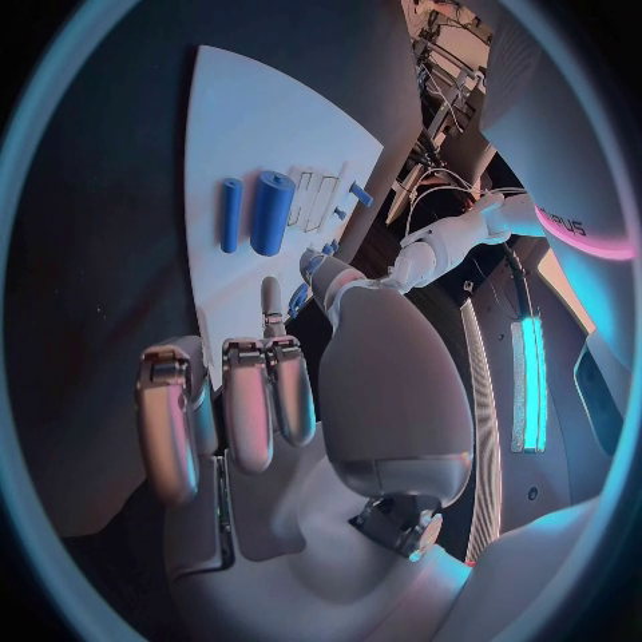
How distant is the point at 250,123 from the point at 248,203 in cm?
5.7

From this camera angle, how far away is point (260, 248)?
15.9cm

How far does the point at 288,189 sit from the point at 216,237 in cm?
6.7

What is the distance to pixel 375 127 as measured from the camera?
23.1 cm

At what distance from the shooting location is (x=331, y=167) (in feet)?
0.682

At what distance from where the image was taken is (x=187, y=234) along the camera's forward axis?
0.105 m

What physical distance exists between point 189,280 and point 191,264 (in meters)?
0.017

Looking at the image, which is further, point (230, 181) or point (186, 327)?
point (186, 327)

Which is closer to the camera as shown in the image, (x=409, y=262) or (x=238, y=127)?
(x=238, y=127)

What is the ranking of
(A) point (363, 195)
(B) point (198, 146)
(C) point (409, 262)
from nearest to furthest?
1. (B) point (198, 146)
2. (A) point (363, 195)
3. (C) point (409, 262)

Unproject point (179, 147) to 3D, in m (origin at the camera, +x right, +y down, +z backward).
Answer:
(-0.079, -0.081, -0.069)

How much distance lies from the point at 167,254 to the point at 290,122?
0.130m

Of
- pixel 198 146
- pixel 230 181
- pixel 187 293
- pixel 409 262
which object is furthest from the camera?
pixel 409 262

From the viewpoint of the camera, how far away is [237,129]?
0.286 ft

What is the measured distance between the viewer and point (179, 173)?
78mm

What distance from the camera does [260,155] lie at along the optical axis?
0.117 metres

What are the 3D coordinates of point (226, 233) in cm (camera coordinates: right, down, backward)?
(-6.9, -5.4, -12.4)

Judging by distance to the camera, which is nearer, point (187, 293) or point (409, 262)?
point (187, 293)

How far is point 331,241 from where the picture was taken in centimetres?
37.9

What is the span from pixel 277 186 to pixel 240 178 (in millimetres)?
30

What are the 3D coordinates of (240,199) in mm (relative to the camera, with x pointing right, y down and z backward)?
(-55, -69, -113)

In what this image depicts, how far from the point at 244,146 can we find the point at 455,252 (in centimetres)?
46.3

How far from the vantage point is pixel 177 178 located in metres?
0.079
